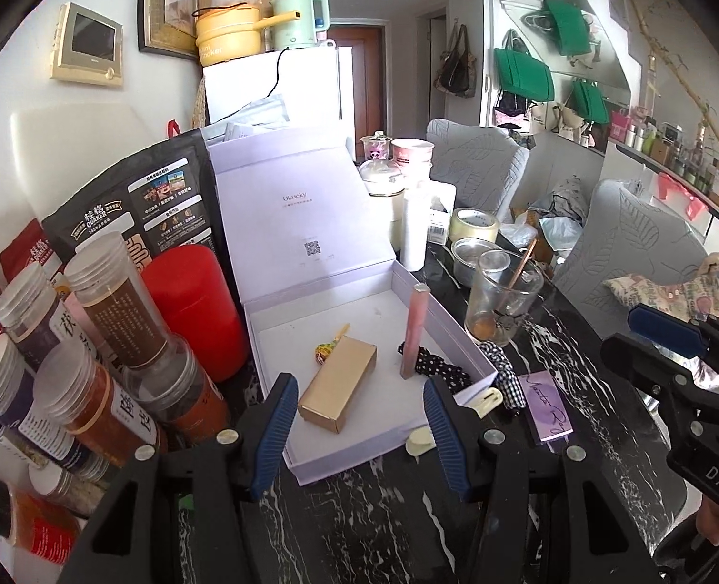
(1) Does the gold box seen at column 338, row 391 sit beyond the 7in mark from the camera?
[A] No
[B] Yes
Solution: [B]
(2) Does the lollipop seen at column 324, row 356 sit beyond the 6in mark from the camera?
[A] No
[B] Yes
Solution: [B]
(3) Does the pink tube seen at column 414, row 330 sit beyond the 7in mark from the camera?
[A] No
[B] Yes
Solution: [B]
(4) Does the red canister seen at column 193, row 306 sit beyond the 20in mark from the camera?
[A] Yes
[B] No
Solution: [B]
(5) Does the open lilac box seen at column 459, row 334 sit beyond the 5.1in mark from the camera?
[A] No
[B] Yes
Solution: [B]
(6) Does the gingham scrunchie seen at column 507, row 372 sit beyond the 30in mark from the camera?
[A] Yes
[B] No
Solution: [B]
